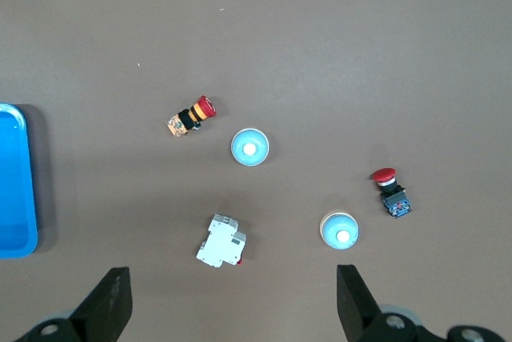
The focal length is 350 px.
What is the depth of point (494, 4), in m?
0.56
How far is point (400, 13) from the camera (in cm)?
56.7
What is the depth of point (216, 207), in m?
0.61
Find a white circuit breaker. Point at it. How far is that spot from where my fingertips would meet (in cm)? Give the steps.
Where the fingertips would meet: at (233, 272), depth ≈ 16.4 cm
White circuit breaker: at (223, 245), depth ≈ 58.1 cm
Forward = object depth - fingertip depth = 58.1 - 16.4 = 41.7 cm
Right of the fingertips ≈ -4.4 cm
Down from the fingertips ≈ 10.7 cm
Total distance = √(forward² + right² + down²) = √(41.7² + (-4.4)² + 10.7²) = 43.3 cm
